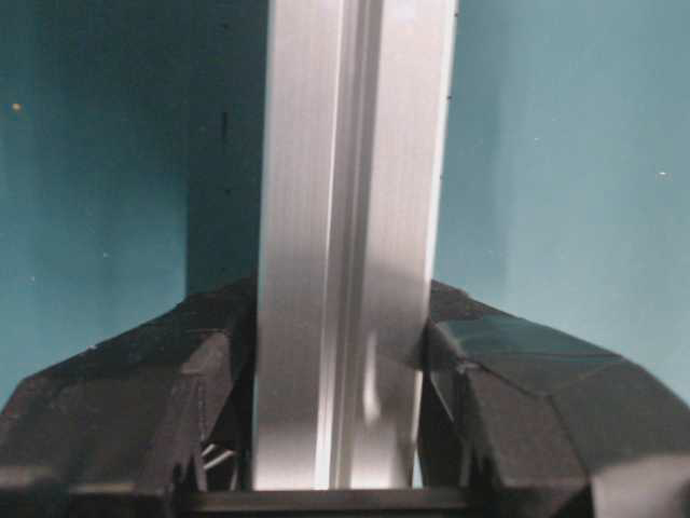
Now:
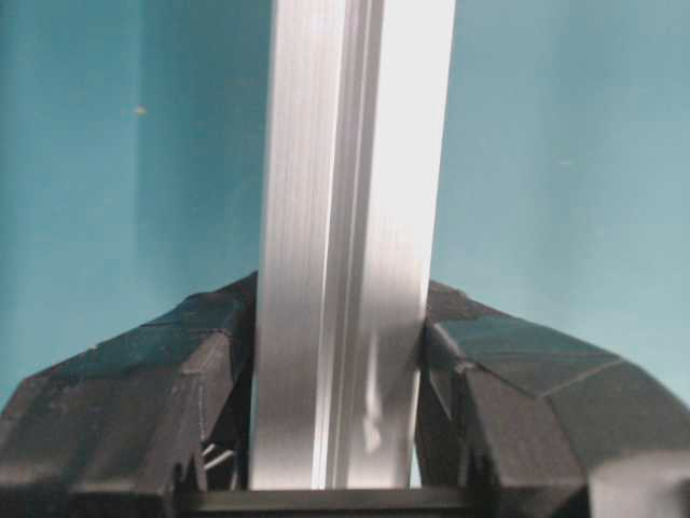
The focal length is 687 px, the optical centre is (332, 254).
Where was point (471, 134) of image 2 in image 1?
[529, 146]
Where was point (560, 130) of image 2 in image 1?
[668, 136]
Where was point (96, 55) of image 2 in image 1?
out of view
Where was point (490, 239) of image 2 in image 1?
[558, 307]
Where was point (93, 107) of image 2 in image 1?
out of view
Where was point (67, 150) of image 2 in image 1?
out of view
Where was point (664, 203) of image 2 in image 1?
out of view
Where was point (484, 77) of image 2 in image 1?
[550, 55]
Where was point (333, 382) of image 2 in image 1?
moved
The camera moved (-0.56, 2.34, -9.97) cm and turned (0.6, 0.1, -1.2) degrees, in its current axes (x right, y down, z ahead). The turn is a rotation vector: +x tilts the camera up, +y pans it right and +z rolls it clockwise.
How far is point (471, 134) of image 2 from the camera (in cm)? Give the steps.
In image 1: (529, 146)
Lens distortion: small
Without the rotation = (529, 146) rotated by (-0.6, -0.1, 1.2) degrees = (530, 158)
Disparity in x = 530 - 471 = 59 px
Pixels from centre = 530 - 332 = 198 px
Depth = (focal length · move right - pixels from centre · move ahead) / disparity = (687 · (-0.56) - 198 · (-9.97)) / 59 = (-384.72 - (-1974.06)) / 59 = 1589.34 / 59 = 26.9 cm
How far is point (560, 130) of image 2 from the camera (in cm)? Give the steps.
In image 1: (668, 136)
Lens distortion: small
Without the rotation = (668, 136) rotated by (-0.6, -0.1, 1.2) degrees = (668, 151)
Disparity in x = 668 - 560 = 108 px
Pixels from centre = 668 - 332 = 336 px
Depth = (focal length · move right - pixels from centre · move ahead) / disparity = (687 · (-0.56) - 336 · (-9.97)) / 108 = (-384.72 - (-3349.92)) / 108 = 2965.2 / 108 = 27.5 cm
